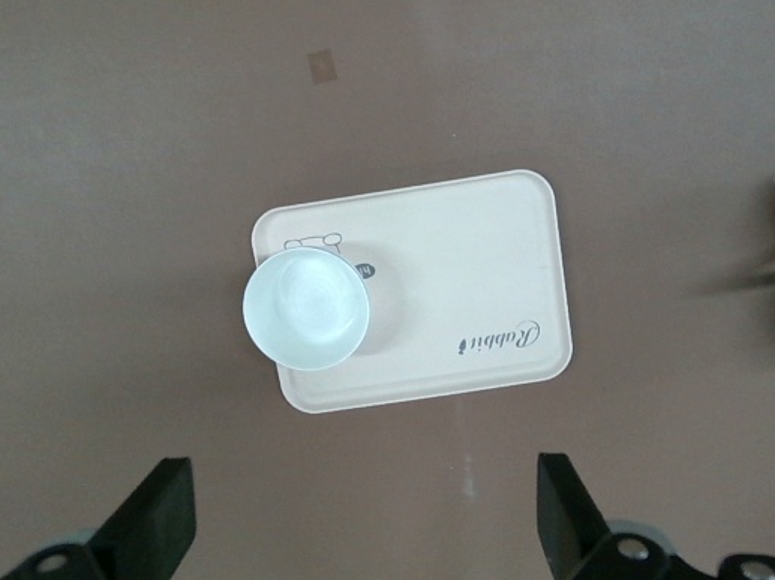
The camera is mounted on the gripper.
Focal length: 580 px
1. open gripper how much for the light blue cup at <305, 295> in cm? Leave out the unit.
12.0
